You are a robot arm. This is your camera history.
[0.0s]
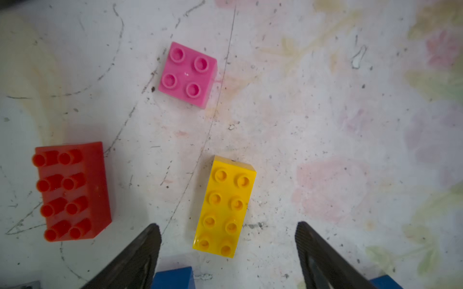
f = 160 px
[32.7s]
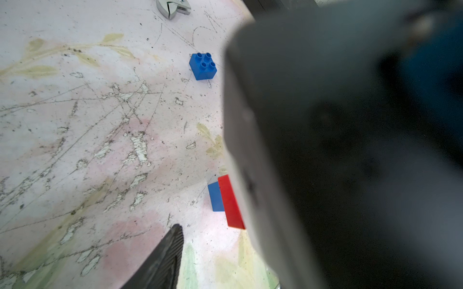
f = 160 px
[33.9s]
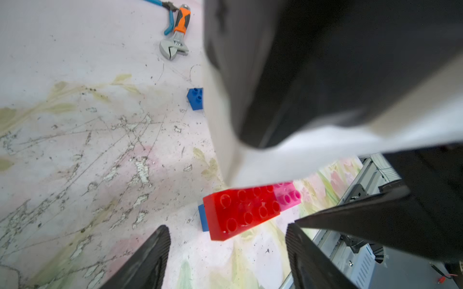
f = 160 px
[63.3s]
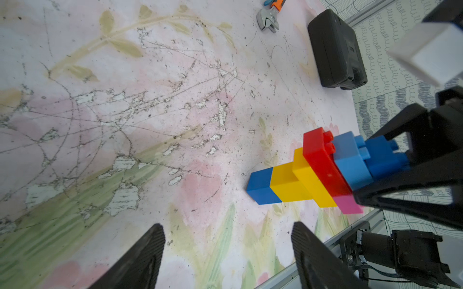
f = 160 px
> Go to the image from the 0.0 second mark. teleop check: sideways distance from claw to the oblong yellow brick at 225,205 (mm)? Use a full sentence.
To be in line with the oblong yellow brick at 225,205, the fingertips should slide 2 millimetres left.
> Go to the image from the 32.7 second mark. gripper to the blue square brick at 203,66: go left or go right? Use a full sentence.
To line up with the blue square brick at 203,66, the gripper must shift left.
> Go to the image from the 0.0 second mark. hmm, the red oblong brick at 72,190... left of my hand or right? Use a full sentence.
The side of the gripper that the red oblong brick at 72,190 is on is the left.
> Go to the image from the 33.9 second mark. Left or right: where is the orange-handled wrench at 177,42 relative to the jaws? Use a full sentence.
With the gripper as reference, the orange-handled wrench at 177,42 sits to the left.
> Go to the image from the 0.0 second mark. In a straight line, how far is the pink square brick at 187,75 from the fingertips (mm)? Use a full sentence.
The gap between the jaw tips and the pink square brick at 187,75 is about 96 millimetres.
